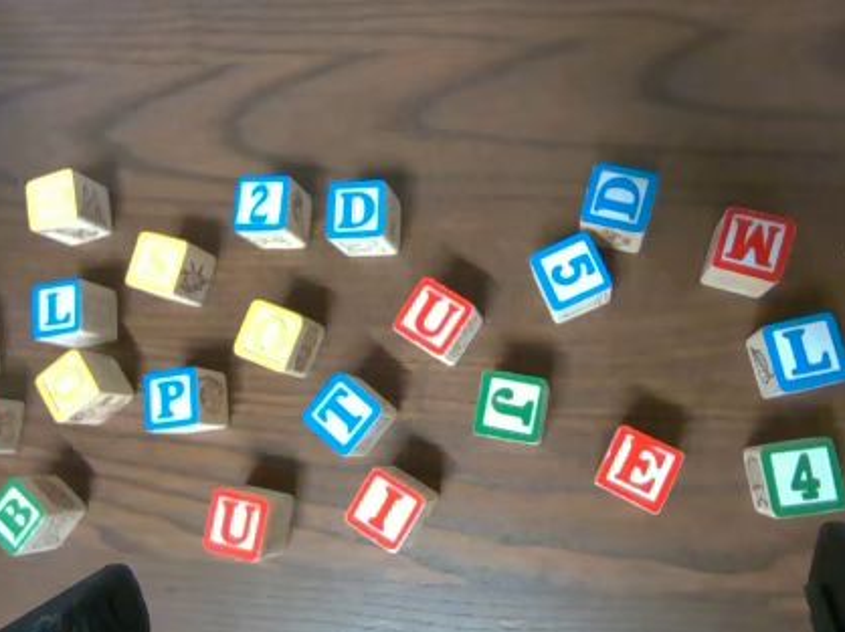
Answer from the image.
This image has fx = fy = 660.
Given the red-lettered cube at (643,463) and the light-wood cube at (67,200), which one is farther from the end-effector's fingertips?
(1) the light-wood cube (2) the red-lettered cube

1

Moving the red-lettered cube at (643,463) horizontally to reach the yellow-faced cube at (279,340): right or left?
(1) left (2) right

1

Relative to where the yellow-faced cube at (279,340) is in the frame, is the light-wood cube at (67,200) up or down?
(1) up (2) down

1

